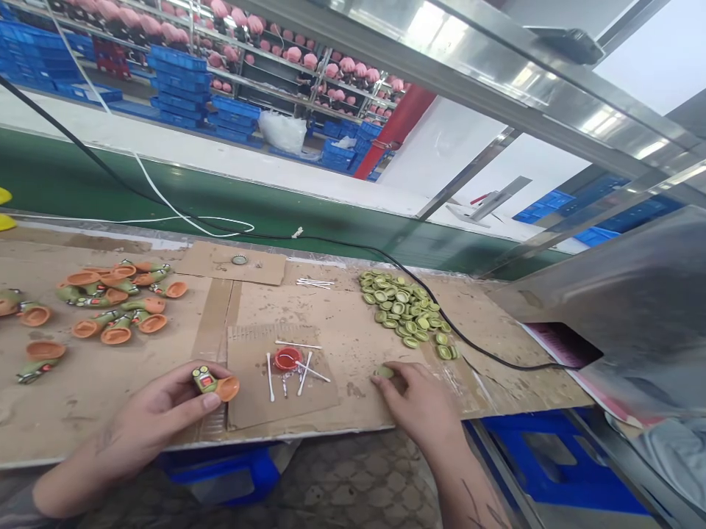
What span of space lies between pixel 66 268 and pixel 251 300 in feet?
0.971

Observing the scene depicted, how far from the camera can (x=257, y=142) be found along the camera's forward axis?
280.3 centimetres

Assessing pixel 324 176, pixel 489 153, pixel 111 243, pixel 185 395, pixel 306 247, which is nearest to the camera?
pixel 185 395

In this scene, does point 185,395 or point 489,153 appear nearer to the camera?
point 185,395

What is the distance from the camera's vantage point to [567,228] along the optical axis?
664 mm

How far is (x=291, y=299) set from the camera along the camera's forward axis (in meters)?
0.431

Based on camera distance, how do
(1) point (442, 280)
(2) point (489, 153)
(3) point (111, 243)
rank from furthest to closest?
1. (2) point (489, 153)
2. (1) point (442, 280)
3. (3) point (111, 243)

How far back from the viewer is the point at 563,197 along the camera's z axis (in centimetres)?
204.0

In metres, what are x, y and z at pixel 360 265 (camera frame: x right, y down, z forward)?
(0.015, 0.003, 0.613)

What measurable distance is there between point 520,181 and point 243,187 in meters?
1.249

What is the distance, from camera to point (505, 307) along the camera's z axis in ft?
2.423

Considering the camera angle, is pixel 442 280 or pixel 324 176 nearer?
pixel 442 280

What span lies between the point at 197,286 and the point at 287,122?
3.496 m

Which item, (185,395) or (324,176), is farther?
(324,176)

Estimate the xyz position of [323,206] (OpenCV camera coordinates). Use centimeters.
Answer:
(-11.1, -27.7, 82.7)

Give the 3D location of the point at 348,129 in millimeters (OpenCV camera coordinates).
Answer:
(-133, -3729, 4880)

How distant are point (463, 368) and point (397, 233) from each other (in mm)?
733

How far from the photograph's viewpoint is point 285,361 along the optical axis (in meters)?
0.338

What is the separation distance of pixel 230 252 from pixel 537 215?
247.1cm

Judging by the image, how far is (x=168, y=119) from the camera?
2.304 m

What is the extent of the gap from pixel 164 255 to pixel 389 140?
185.3 centimetres

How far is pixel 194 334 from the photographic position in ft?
0.993

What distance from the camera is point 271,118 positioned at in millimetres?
2650
